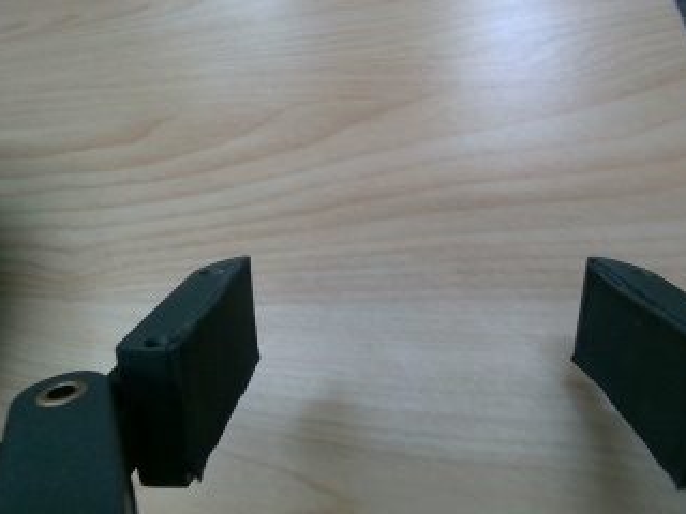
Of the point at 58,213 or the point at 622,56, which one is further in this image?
the point at 58,213

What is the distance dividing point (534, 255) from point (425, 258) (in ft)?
0.10

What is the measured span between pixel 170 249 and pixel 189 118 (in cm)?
6.6

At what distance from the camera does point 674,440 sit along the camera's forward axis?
0.212 ft

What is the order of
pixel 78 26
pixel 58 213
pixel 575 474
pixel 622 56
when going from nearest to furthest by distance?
1. pixel 575 474
2. pixel 622 56
3. pixel 58 213
4. pixel 78 26

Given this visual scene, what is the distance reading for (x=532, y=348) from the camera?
0.366 ft

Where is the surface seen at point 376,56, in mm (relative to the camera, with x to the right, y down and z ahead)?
(14, -81, 188)

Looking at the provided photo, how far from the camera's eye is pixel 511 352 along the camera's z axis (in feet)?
0.37

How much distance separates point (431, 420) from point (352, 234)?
60 millimetres

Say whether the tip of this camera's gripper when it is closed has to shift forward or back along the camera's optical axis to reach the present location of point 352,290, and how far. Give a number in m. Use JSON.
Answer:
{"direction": "forward", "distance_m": 0.022}

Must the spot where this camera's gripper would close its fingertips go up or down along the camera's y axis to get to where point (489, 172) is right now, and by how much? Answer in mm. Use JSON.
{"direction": "up", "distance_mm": 33}

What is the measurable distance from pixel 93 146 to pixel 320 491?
0.17 meters

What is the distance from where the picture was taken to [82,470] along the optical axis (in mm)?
53

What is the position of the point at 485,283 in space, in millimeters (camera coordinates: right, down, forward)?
(39, 7, 124)

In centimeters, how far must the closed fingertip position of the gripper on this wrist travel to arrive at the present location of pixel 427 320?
1.6

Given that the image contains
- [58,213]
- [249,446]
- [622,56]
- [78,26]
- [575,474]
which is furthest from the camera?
[78,26]

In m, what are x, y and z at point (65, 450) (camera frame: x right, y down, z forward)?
(-0.032, 0.022, 0.056)

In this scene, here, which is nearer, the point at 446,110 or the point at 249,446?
the point at 249,446

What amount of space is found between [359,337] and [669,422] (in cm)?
7.4

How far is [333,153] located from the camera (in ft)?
0.54

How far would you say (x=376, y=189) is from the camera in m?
0.15

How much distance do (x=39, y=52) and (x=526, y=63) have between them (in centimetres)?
25.2

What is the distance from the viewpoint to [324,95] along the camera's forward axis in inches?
7.22

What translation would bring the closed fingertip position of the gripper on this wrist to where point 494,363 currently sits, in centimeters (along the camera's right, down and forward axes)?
(2.0, 2.0, 0.1)

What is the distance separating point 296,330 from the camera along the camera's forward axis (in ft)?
0.43

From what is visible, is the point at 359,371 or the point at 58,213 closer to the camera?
the point at 359,371

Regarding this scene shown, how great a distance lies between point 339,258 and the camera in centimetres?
14.0
